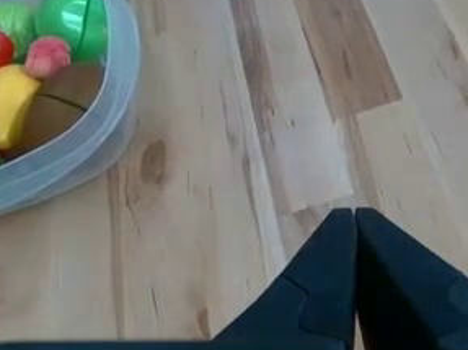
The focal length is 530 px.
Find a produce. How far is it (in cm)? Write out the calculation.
Location: (72, 10)
Endpoints: (35, 23), (106, 23)
Span in the image = 106 - 35 = 71 px
Actual span: about 4.6 cm
Depth = focal length * actual span / span in the image = 530 * 4.6 / 71 = 34.3 cm
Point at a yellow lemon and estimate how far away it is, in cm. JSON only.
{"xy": [7, 90], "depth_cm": 30.5}
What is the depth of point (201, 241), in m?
0.29
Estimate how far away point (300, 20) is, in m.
0.36
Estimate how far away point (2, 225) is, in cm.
31.5
